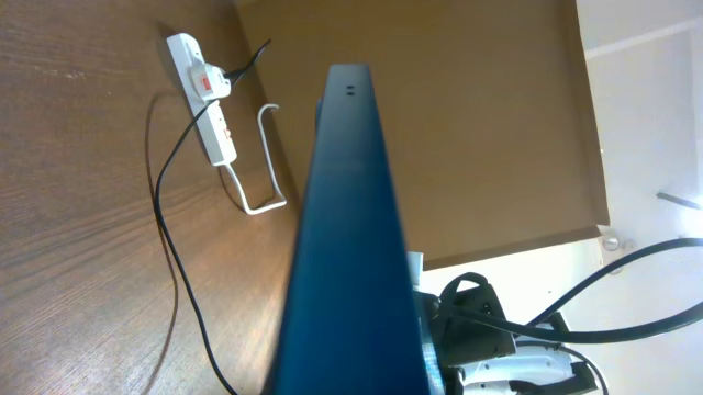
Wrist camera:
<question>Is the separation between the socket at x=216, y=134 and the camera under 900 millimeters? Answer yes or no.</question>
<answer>yes</answer>
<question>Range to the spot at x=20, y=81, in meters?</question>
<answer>Roughly 0.291 meters from the viewpoint.</answer>
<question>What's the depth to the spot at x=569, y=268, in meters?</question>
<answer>2.848 meters from the camera.</answer>
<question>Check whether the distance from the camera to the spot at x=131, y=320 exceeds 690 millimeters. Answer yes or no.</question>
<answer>no</answer>
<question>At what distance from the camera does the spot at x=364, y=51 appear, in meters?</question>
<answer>0.918 meters.</answer>
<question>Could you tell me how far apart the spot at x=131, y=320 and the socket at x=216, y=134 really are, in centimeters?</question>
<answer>Straight line: 31.8 centimeters.</answer>
